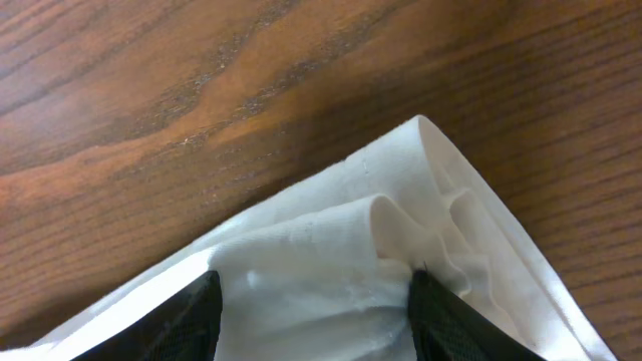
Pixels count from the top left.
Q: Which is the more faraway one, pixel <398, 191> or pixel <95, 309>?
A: pixel <95, 309>
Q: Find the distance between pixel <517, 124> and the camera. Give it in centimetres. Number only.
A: 9.1
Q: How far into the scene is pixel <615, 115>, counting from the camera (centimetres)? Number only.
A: 8.5
